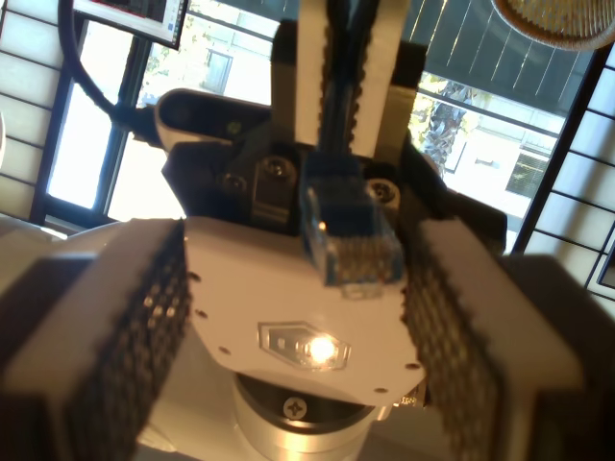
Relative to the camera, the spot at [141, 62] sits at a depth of 2.75 meters.
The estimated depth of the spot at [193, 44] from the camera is 2.82 meters.
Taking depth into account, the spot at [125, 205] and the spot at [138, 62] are 0.71 meters apart.
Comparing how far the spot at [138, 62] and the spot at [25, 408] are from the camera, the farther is the spot at [138, 62].
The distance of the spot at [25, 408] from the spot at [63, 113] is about 2.60 meters.
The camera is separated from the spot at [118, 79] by 2.74 meters.
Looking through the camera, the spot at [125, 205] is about 2.53 meters away.
